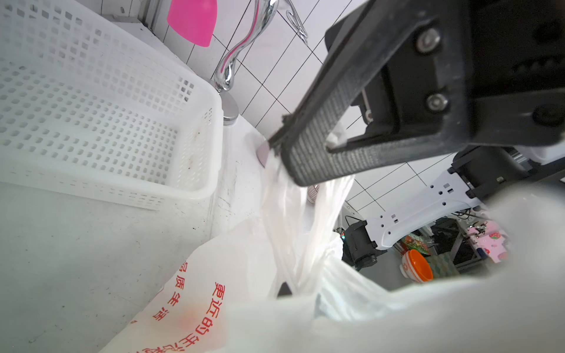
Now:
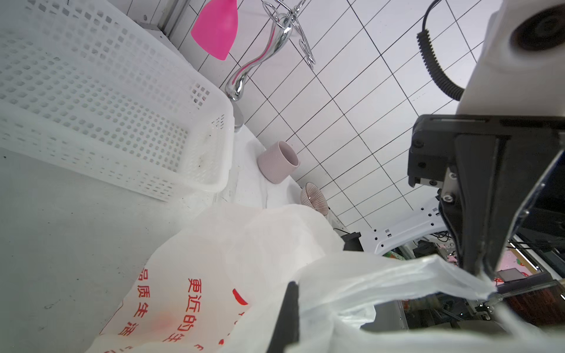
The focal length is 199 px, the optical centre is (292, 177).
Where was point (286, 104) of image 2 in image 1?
[283, 87]
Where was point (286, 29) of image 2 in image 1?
[271, 1]
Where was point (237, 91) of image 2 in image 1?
[227, 80]
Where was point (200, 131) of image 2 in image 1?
[189, 129]
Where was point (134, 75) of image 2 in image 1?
[110, 76]
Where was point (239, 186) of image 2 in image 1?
[238, 183]
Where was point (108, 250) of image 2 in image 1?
[95, 271]
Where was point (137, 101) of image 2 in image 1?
[118, 104]
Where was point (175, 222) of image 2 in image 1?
[169, 231]
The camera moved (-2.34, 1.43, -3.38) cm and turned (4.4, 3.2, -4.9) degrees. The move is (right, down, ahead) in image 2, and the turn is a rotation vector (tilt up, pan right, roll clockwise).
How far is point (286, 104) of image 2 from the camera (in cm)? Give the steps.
Match in image 1: (283, 87)
Lens distortion: small, but non-square pixels can throw off triangulation
Depth by eye ≈ 65.7 cm
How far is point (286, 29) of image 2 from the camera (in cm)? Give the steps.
Match in image 1: (271, 1)
Lens distortion: small, but non-square pixels can throw off triangulation
Depth by eye ≈ 45.4 cm
